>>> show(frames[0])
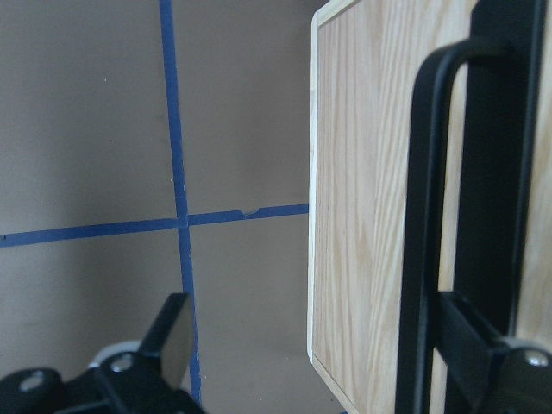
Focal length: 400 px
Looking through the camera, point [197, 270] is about 0.37 m away.
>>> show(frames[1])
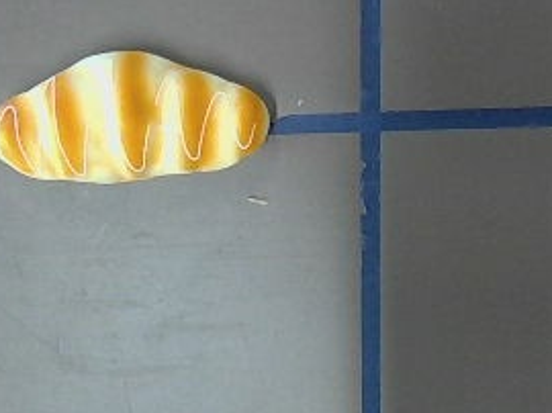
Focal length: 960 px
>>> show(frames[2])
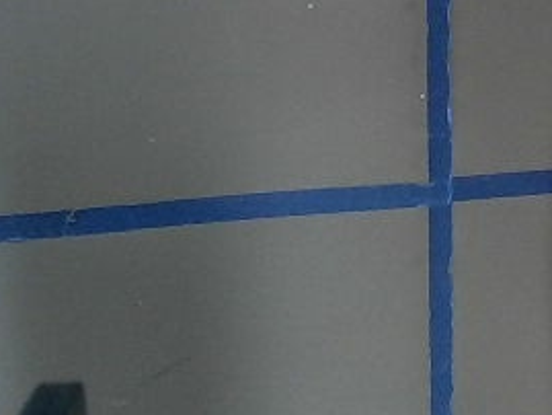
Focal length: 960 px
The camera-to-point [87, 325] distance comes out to 0.36 m.
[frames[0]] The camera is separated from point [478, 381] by 0.11 m.
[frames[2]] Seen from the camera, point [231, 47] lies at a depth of 0.34 m.
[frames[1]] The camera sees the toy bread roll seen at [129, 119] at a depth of 0.46 m.
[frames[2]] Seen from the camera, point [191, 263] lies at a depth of 0.36 m.
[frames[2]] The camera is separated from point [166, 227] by 0.35 m.
